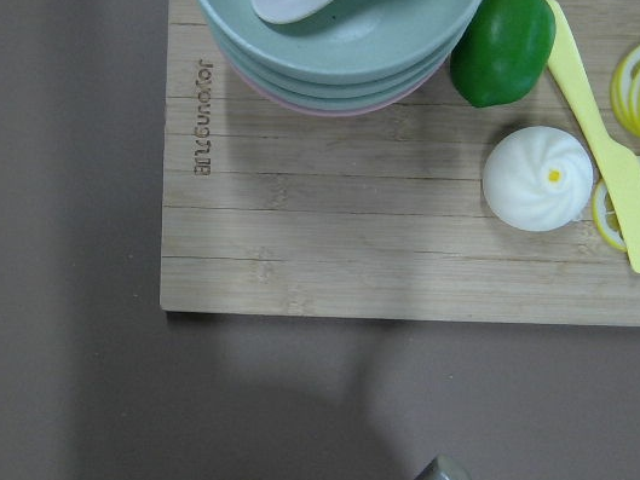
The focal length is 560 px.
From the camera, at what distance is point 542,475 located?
1.159ft

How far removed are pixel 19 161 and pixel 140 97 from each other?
88 millimetres

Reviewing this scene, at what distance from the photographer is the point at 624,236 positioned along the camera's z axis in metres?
0.339

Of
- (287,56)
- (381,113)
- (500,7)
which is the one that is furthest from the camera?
(381,113)

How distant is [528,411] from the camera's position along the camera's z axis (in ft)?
1.156

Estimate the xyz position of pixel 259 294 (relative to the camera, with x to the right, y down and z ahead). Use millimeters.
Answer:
(-37, 33, 340)

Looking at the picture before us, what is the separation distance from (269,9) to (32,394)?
0.912 feet

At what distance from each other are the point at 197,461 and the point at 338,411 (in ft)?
0.311

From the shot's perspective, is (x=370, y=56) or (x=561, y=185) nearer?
(x=370, y=56)

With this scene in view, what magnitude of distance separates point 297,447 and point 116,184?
202 mm

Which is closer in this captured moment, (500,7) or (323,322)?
(500,7)

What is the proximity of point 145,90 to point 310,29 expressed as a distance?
125 millimetres

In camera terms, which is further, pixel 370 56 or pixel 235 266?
pixel 235 266

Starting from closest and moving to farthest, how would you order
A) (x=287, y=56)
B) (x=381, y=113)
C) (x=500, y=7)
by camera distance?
(x=287, y=56)
(x=500, y=7)
(x=381, y=113)

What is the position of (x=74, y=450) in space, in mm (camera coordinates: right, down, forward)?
(-157, 135, 354)

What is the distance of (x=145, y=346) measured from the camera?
1.156 feet

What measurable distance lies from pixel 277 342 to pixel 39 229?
169 millimetres

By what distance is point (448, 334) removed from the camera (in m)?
0.351

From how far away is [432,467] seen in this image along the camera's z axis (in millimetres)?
235

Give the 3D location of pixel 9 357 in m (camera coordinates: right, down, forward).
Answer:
(-0.200, 0.075, 0.353)

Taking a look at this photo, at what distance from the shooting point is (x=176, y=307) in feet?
1.115

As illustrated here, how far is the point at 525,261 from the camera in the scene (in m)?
0.343

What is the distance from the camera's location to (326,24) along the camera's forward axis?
0.283m
